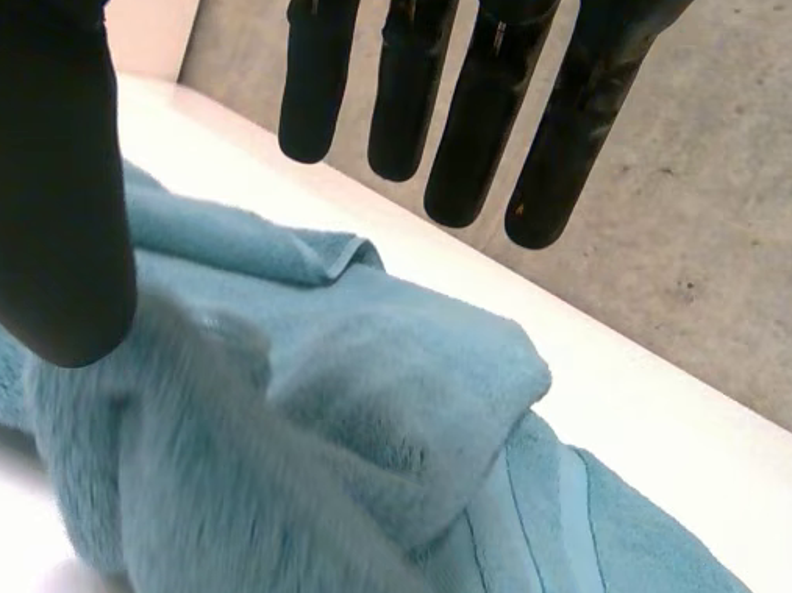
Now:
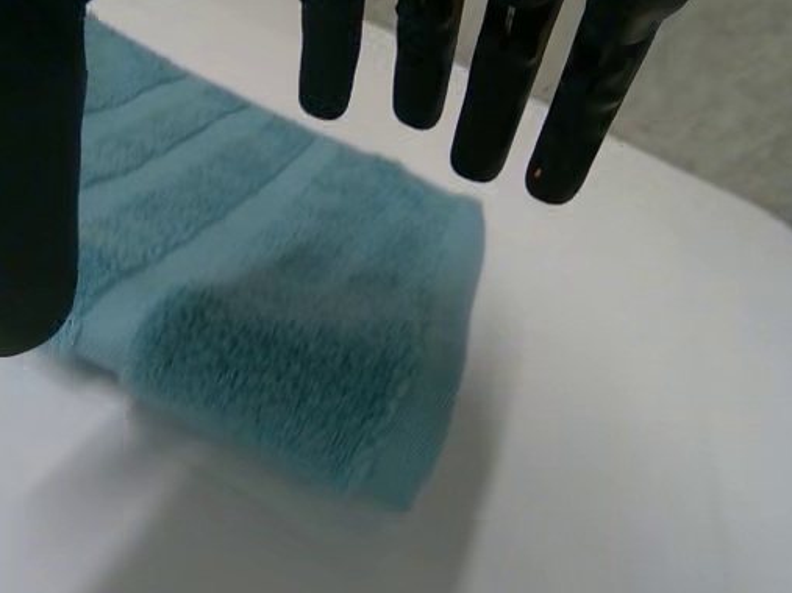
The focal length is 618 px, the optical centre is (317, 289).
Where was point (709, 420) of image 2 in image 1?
out of view
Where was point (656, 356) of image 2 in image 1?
out of view
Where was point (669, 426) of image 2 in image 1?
out of view
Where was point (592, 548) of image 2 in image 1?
out of view
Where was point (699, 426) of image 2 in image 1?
out of view
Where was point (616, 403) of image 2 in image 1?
out of view
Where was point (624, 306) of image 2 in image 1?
out of view
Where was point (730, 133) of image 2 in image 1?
out of view
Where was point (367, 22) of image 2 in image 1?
[647, 346]
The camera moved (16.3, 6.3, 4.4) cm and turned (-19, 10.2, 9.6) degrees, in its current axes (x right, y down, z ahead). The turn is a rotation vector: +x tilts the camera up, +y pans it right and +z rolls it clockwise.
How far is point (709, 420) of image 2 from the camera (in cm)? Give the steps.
In image 1: out of view, so can't triangulate
Depth by eye ≈ 32.9 cm
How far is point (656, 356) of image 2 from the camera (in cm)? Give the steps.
In image 1: out of view, so can't triangulate
Depth by eye ≈ 35.6 cm
